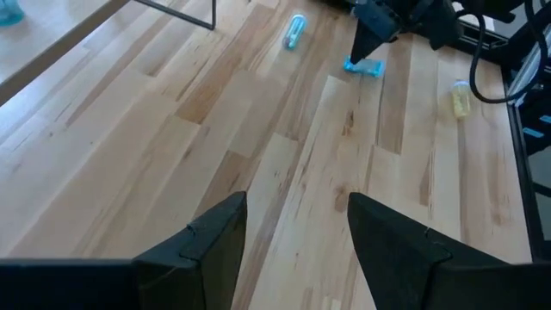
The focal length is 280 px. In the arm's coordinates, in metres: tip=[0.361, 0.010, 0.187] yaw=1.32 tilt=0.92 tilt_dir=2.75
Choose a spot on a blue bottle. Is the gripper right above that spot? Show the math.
Blue bottle: at (14, 18)
Where the gripper would land: (253, 280)
Gap right in the image ≈ -0.190 m
Gap up in the image ≈ 0.145 m
Image right, in the arm's axes = (cos(yaw), sin(yaw)) = (cos(1.32), sin(1.32)) = (0.248, 0.969)
Image up, in the arm's axes = (-sin(yaw), cos(yaw)) = (-0.969, 0.248)
Move = gap right · image right + gap up · image up = -0.190 · (0.248, 0.969) + 0.145 · (-0.969, 0.248) = (-0.188, -0.148) m
New position = tip + move = (0.361, 0.010) + (-0.188, -0.148) = (0.173, -0.138) m
Length of the move = √((-0.188)² + (-0.148)²) = 0.239 m
Lined up (within 0.02 m)? 0.239 ≥ 0.02, so no
